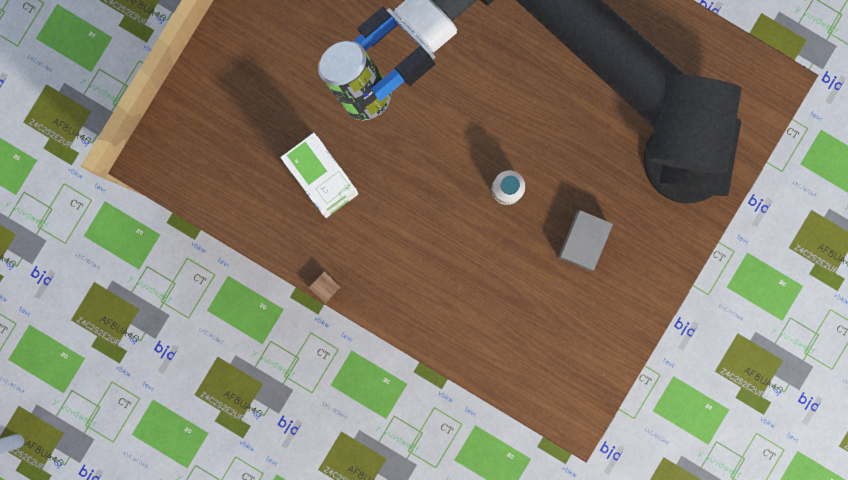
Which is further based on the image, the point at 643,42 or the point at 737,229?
the point at 737,229

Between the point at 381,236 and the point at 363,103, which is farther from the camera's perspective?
the point at 381,236

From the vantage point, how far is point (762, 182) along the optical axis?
417.8cm

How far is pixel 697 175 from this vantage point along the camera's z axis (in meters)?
3.18

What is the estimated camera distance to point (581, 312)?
3386 mm

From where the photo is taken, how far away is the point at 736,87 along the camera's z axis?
2.84 m

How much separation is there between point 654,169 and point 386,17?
56.2 cm

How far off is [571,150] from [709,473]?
1.03 metres

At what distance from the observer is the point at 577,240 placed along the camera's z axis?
3.32 m

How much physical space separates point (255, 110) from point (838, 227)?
4.460 ft

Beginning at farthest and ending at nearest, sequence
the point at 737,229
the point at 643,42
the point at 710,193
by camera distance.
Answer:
1. the point at 737,229
2. the point at 710,193
3. the point at 643,42

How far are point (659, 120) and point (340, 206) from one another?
697 mm

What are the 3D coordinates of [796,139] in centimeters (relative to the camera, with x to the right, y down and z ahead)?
(74.3, -20.0, 418.1)

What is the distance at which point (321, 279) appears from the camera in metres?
3.35

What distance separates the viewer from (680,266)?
338.9 centimetres

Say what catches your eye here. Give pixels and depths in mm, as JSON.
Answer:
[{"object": "box", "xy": [319, 175], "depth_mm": 3219}, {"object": "cube", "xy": [324, 287], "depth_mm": 3349}]

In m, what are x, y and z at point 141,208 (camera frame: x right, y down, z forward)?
(-0.562, -0.063, 4.170)

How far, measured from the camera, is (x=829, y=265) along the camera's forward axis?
417.3 centimetres
